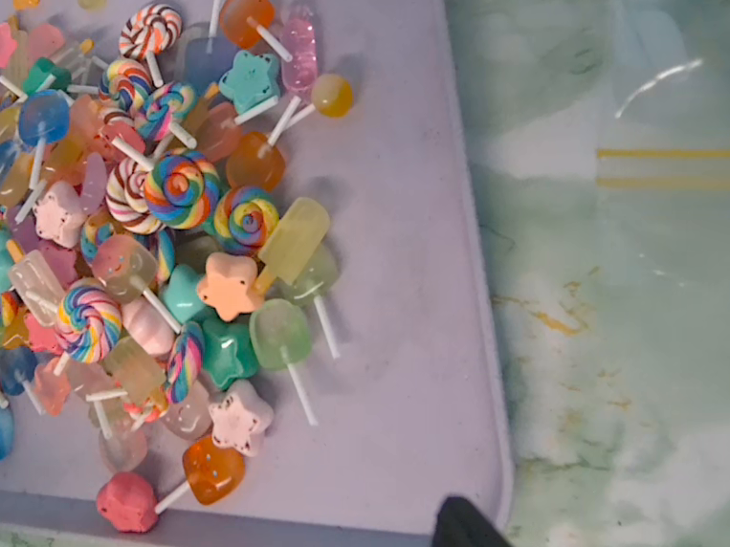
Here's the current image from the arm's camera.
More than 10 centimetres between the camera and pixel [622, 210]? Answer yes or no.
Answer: Yes.
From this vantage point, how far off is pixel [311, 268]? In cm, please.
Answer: 22.7 centimetres.
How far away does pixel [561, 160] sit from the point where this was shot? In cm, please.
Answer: 21.5 centimetres.
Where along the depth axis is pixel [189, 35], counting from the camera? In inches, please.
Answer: 9.8 inches.
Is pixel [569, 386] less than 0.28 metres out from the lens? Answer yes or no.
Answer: Yes.
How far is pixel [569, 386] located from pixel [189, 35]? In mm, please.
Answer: 176 millimetres.
